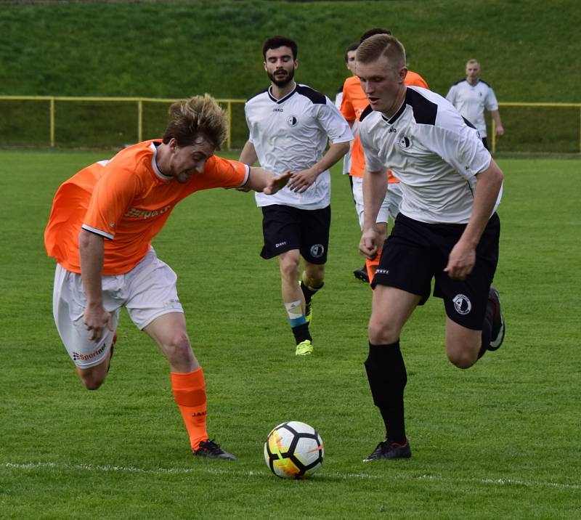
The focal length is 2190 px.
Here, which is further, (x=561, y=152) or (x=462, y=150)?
(x=561, y=152)

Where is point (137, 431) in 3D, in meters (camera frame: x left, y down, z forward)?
(0.85, 0.96, 12.22)

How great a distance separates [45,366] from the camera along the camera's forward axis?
1559cm

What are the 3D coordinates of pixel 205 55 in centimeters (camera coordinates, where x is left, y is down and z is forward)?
(307, -742, 7931)

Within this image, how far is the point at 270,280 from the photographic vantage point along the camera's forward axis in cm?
2339

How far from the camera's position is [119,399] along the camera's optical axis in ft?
45.1

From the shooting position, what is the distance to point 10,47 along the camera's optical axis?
76875mm

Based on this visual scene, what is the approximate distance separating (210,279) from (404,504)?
14.0m

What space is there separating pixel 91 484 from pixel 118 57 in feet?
225

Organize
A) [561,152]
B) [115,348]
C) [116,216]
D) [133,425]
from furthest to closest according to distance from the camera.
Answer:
[561,152], [115,348], [133,425], [116,216]

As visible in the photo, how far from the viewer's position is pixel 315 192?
17.9 m

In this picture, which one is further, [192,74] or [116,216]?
[192,74]

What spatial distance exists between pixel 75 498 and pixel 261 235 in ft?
68.4

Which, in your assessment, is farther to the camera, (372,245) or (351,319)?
(351,319)

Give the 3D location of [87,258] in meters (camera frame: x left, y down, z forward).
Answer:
(0.95, -0.01, 10.24)

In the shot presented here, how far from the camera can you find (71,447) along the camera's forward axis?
11.5m

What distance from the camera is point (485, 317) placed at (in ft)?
39.9

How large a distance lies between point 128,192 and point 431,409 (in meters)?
3.41

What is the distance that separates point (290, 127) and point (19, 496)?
8509 millimetres

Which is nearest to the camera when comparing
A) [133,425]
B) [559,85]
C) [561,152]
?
[133,425]

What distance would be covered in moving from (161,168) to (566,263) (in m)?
14.9

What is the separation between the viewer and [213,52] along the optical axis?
262 ft

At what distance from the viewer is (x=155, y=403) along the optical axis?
535 inches
